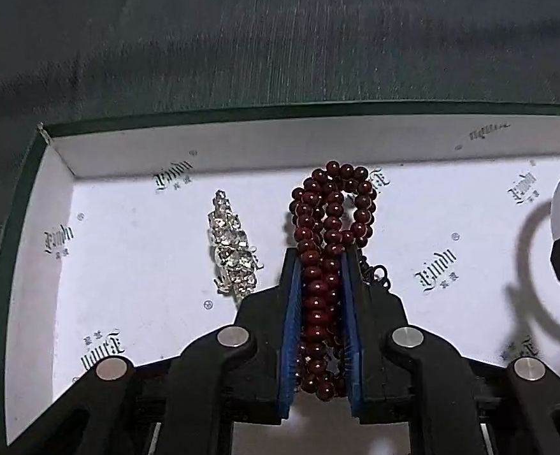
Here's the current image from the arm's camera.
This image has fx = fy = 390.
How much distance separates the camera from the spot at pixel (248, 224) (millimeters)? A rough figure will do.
~147 millimeters.
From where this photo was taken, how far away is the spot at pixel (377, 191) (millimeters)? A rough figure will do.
~151 millimeters.
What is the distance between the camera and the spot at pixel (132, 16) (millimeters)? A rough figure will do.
~225 millimeters.
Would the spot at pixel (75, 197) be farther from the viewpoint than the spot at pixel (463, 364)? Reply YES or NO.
YES.
